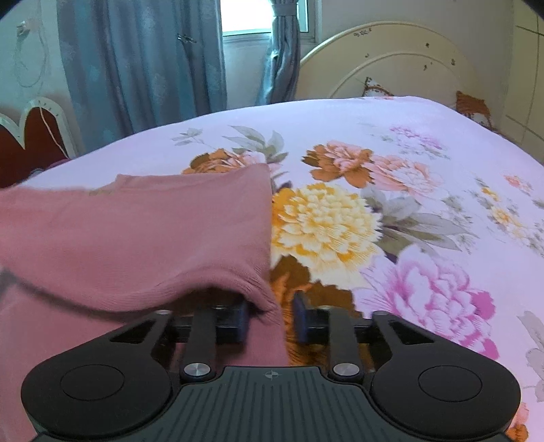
Q: Looking at this photo, what's the depth of the floral bedsheet located at (408, 153)? I need it in millimeters. Digits only.
A: 311
Q: I need the actual distance from pixel (415, 302) to pixel (139, 281), not the on-screen one. I need it in millimeters. Digits only.
A: 185
Q: Pixel (415, 302) vs the cream headboard located at (390, 61), which is nearer the lens?
A: pixel (415, 302)
Q: Of pixel (386, 283) and pixel (229, 84), which has the smaller depth?
A: pixel (386, 283)
Q: So how far away from us is pixel (139, 281) in this picture? I need it in millimeters. Digits only.
A: 148
Q: Determine whether pixel (393, 145) or pixel (118, 290) is closer to the camera.
A: pixel (118, 290)
Q: Depth estimate for pixel (292, 79), please. I need it in millimeters. Digits only.
A: 1066
